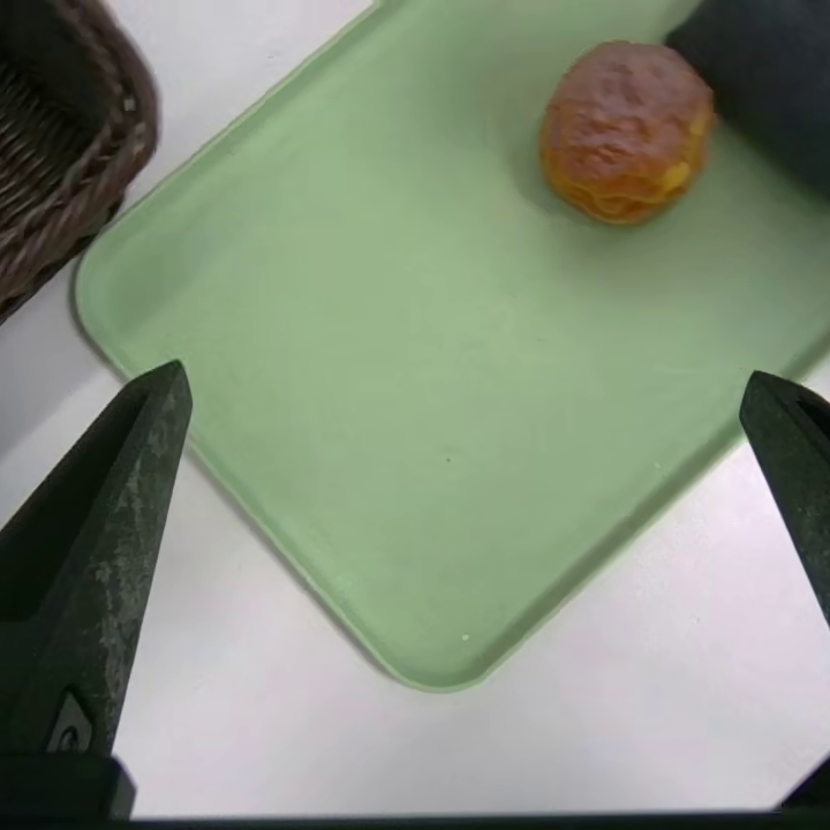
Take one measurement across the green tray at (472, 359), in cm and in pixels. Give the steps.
Real size ≈ 27.3 cm
Opposite edges: (326, 48), (712, 461)
Apparent size = sqrt((712 - 326)^2 + (461 - 48)^2) = 565 px
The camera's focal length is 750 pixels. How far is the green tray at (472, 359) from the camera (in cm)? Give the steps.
Depth = focal length * real size / apparent size = 750 * 27.3 / 565 = 36.2 cm
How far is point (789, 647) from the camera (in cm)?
35.2
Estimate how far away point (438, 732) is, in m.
0.347
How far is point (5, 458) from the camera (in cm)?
35.1
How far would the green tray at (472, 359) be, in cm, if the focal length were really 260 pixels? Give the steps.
Depth = focal length * real size / apparent size = 260 * 27.3 / 565 = 12.6 cm
